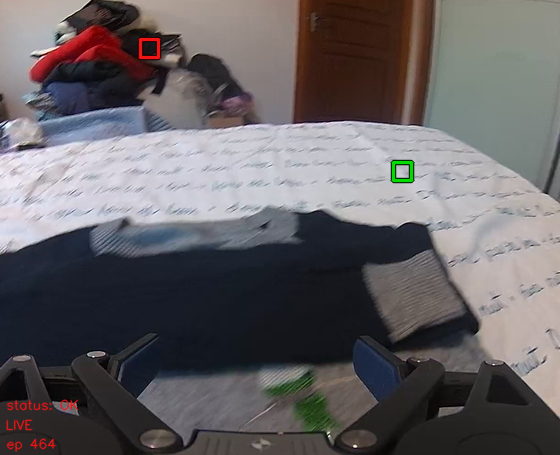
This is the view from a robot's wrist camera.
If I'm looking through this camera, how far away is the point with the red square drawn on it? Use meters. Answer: 1.69
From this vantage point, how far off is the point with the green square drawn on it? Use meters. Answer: 0.49
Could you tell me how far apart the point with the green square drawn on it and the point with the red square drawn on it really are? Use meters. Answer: 1.80
